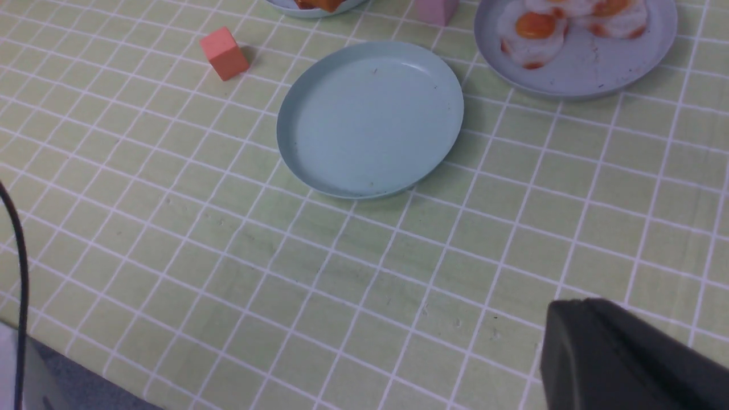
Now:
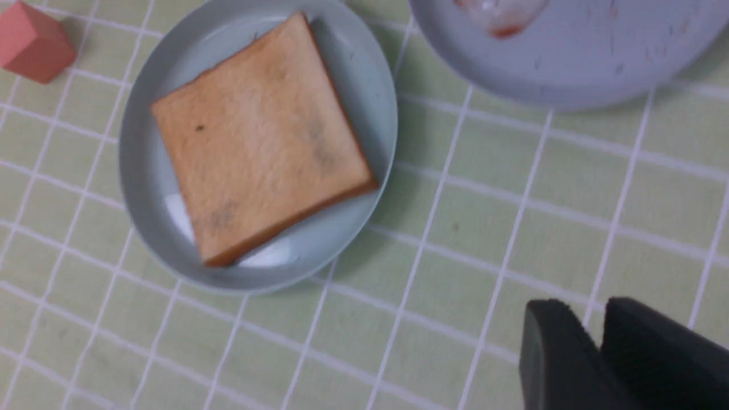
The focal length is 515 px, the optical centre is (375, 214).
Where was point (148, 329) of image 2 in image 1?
[284, 219]
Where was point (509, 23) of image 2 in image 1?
[536, 60]
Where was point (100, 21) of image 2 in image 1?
[271, 50]
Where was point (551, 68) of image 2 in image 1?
[560, 83]
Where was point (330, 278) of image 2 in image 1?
[414, 191]
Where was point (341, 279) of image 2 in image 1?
[422, 192]
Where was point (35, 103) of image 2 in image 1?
[217, 91]
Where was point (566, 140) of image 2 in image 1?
[569, 119]
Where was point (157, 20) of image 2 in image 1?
[311, 51]
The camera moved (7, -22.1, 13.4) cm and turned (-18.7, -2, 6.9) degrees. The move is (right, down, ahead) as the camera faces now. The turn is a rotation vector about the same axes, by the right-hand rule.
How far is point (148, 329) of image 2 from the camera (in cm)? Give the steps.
Match in image 1: (284, 219)
Lens distortion: small
Without the rotation = (284, 219) rotated by (18.7, 2, -6.9) degrees = (289, 57)
Disparity in y = 57 - 329 = -272 px
Pixels from centre = 57 - 214 = -157 px
Depth = (focal length * move down - pixels from centre * move ahead) / disparity = (515 * (-22.1) - (-157) * 13.4) / (-272) = (-11381.5 - (-2103.8)) / (-272) = -9277.7 / (-272) = 34.1 cm
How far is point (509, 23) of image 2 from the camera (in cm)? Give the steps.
Match in image 1: (536, 60)
Lens distortion: small
Without the rotation = (536, 60) rotated by (18.7, 2, -6.9) degrees = (553, -180)
Disparity in y = -180 - 23 = -203 px
Pixels from centre = -180 - 214 = -394 px
Depth = (focal length * move down - pixels from centre * move ahead) / disparity = (515 * (-22.1) - (-394) * 13.4) / (-203) = (-11381.5 - (-5279.6)) / (-203) = -6101.9 / (-203) = 30.1 cm
